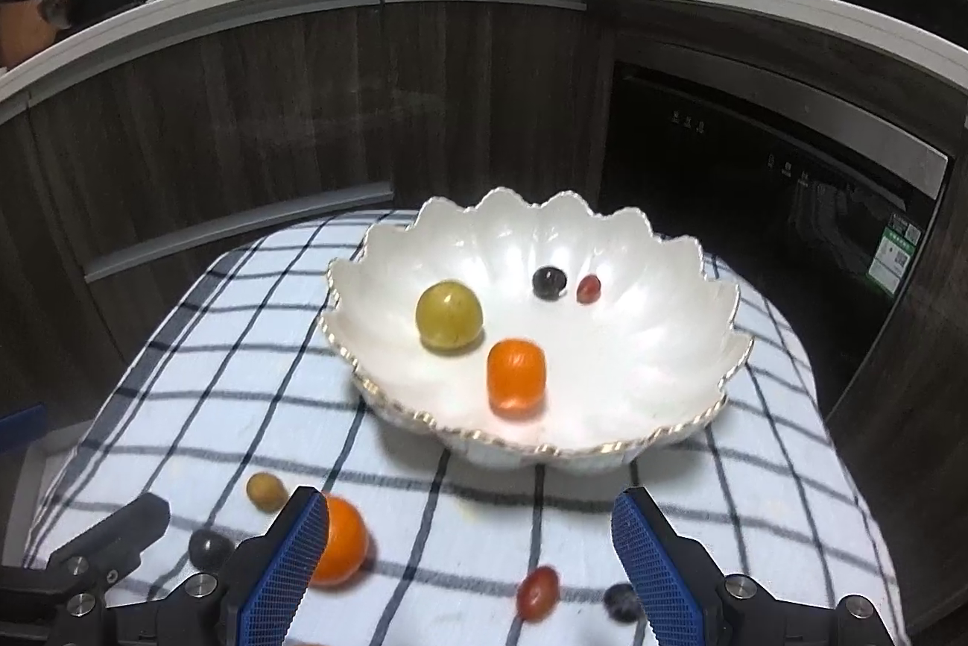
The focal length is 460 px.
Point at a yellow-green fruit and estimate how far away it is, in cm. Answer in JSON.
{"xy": [448, 314], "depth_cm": 31.1}
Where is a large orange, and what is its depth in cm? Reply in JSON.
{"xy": [341, 560], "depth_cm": 19.4}
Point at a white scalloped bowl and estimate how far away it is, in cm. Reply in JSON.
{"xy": [639, 365], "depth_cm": 32.3}
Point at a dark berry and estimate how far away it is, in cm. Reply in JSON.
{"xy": [548, 280], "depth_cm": 37.0}
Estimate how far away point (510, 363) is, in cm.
26.9
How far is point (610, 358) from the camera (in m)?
0.330
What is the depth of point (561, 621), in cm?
19.6
